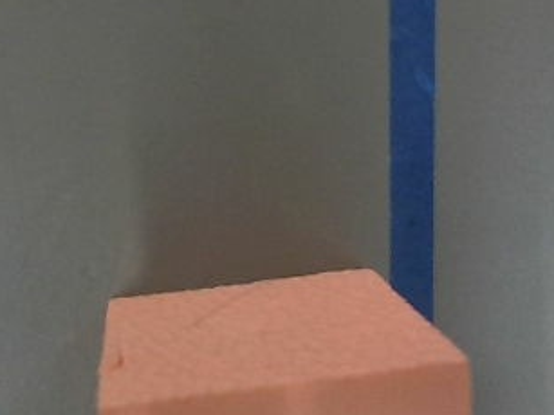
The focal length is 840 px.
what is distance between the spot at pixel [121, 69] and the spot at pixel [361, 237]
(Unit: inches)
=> Approximately 2.5 inches.
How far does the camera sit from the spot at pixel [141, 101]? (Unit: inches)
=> About 6.9 inches.
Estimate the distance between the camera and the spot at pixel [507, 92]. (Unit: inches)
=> Around 7.4 inches.
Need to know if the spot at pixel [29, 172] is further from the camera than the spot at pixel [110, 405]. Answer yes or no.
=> yes
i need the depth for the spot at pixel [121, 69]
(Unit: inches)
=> The depth is 6.8 inches.
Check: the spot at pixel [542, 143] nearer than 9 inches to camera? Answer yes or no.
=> yes
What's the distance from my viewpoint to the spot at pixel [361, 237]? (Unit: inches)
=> I'd estimate 7.4 inches.
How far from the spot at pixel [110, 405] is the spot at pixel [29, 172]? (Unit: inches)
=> Looks like 2.7 inches.
